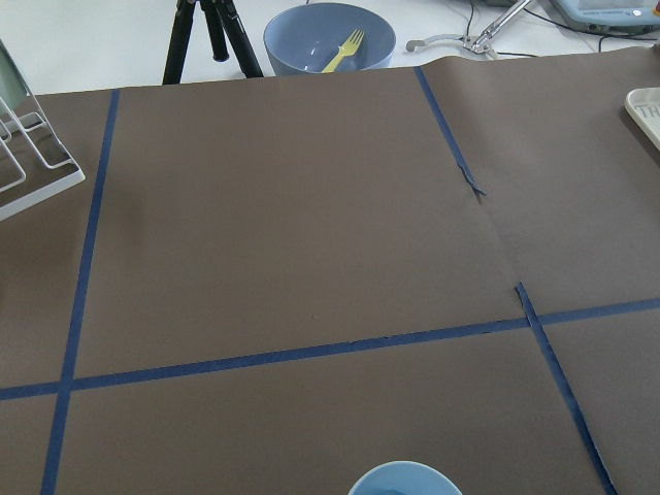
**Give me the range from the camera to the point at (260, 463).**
Around 35.4 cm.

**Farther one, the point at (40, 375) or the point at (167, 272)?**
I'd go with the point at (167, 272).

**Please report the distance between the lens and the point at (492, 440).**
36.7 cm or so.

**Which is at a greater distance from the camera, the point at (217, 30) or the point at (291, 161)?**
Farther: the point at (217, 30)

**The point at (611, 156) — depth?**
Approximately 55.9 cm.

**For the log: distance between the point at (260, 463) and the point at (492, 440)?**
17.7 cm

